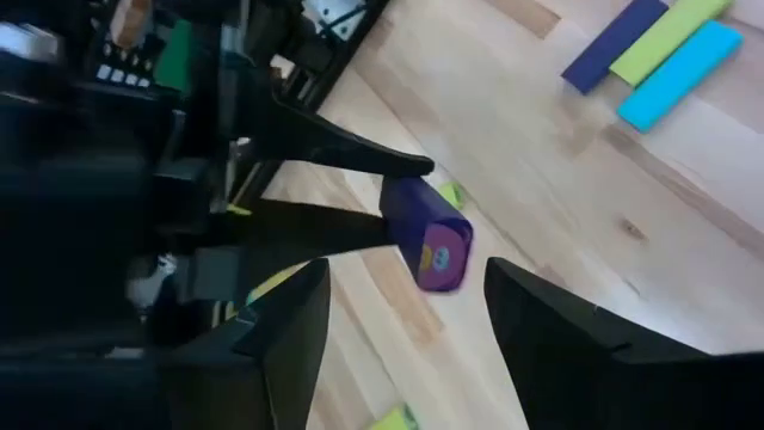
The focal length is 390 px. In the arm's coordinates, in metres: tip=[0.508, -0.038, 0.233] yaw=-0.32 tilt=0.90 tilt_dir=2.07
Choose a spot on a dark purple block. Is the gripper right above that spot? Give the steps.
Dark purple block: pixel (427, 227)
Going straight down, the gripper lands at: (425, 277)
Gap right in the picture ≈ 0.004 m
Gap up in the picture ≈ 0.014 m
Picture right, in the arm's axes = (cos(yaw), sin(yaw)) = (cos(-0.32), sin(-0.32)) = (0.949, -0.315)
Picture up, in the arm's axes = (-sin(yaw), cos(yaw)) = (0.315, 0.949)
Move = gap right × picture right + gap up × picture up = 0.004 × (0.949, -0.315) + 0.014 × (0.315, 0.949) = (0.008, 0.012) m
Target = tip + move = (0.508, -0.038) + (0.008, 0.012) = (0.516, -0.026) m
Distance to move = √(0.008² + 0.012²) = 0.014 m
Lined up (within 0.02 m)? 0.014 < 0.02, so yes
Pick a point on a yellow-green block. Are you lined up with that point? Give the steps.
Yellow-green block: pixel (675, 18)
Going straight down, the gripper lands at: (425, 277)
Gap right in the picture ≈ 0.059 m
Gap up in the picture ≈ 0.182 m
Picture right, in the arm's axes = (cos(yaw), sin(yaw)) = (cos(-0.32), sin(-0.32)) = (0.949, -0.315)
Picture up, in the arm's axes = (-sin(yaw), cos(yaw)) = (0.315, 0.949)
Move = gap right × picture right + gap up × picture up = 0.059 × (0.949, -0.315) + 0.182 × (0.315, 0.949) = (0.113, 0.154) m
Target = tip + move = (0.508, -0.038) + (0.113, 0.154) = (0.621, 0.116) m
Distance to move = √(0.113² + 0.154²) = 0.191 m
Lined up (within 0.02 m)? 0.191 ≥ 0.02, so no
